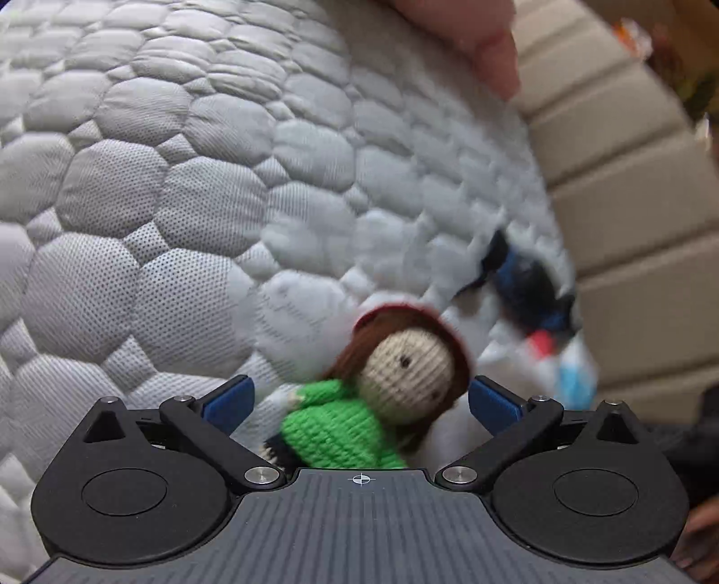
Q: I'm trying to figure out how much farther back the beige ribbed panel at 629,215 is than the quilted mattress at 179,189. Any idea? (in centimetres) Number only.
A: 22.0
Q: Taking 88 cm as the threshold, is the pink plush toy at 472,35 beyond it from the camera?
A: No
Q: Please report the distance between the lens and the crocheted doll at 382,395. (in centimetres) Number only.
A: 16.4
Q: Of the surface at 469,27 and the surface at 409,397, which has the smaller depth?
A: surface at 409,397
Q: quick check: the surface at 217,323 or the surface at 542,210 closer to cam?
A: surface at 217,323
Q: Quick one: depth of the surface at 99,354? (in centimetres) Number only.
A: 13.1
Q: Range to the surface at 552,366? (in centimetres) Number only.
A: 29.7
